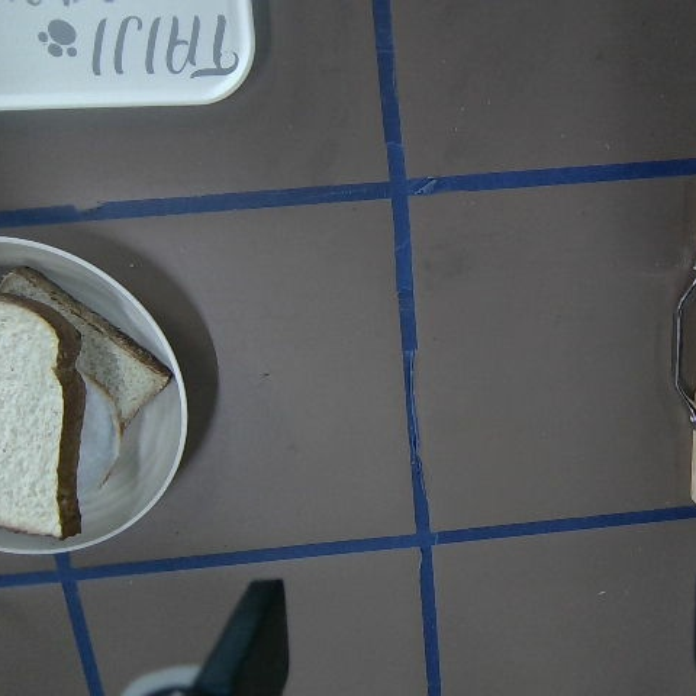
If you want to line up with the bread at (25, 383), is it a left or a right move?
A) right B) left
B
side-to-side offset of the plate at (154, 435) from fingertips
A) left by 19 centimetres B) right by 19 centimetres
A
How far forward until the jaws are level with the bread at (25, 383)?
A) 96 centimetres B) 10 centimetres C) 46 centimetres D) 22 centimetres
D
Along the viewing direction, how far away is the plate at (154, 435)?
A) 10 centimetres B) 43 centimetres C) 16 centimetres D) 26 centimetres
B
